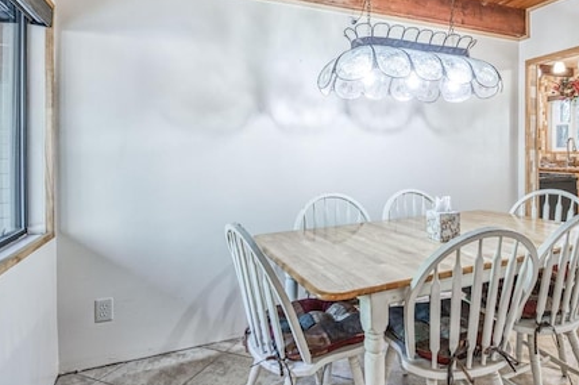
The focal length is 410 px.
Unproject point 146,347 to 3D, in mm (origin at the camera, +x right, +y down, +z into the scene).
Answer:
(-779, 862, 2441)

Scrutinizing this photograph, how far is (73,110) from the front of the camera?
2.26m

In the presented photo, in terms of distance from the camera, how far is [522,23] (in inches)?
125

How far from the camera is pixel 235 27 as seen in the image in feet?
8.15

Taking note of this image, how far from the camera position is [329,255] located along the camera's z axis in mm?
1636

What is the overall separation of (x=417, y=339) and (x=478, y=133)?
7.50 feet

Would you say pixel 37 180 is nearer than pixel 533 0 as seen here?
Yes

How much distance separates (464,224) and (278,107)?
52.4 inches

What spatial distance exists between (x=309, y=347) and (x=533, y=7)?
130 inches

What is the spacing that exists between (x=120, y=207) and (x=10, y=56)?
0.86 metres

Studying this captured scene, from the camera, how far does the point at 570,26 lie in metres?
2.82

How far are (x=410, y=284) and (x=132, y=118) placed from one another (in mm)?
1778

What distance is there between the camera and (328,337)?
1.51 meters

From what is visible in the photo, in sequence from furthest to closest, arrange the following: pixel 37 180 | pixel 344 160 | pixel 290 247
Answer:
pixel 344 160
pixel 37 180
pixel 290 247

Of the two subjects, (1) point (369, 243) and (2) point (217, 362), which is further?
(2) point (217, 362)

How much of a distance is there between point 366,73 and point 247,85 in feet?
2.99

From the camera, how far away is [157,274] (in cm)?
244

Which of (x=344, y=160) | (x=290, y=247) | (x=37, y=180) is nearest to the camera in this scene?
(x=290, y=247)

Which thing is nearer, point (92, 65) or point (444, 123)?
point (92, 65)

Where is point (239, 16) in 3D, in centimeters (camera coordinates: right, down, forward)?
(-29, -107, 249)

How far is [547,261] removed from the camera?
140cm

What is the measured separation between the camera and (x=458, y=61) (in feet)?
6.26

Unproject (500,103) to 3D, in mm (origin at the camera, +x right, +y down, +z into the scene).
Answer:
(1792, -757, 3215)
